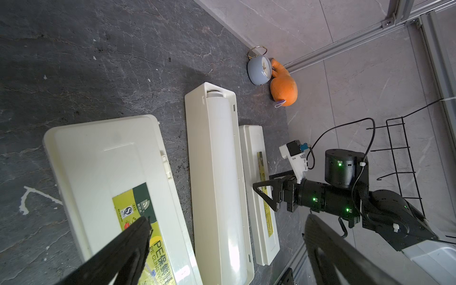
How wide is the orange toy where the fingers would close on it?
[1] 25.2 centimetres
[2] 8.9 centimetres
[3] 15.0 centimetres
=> 2
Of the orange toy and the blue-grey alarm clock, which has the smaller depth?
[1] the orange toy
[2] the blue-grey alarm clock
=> 2
